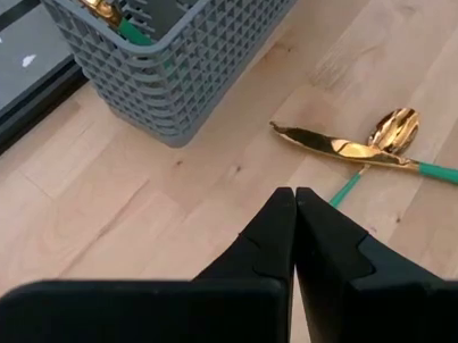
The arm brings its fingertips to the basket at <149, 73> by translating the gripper 82 mm to the left, 17 mm up and 135 mm forward.
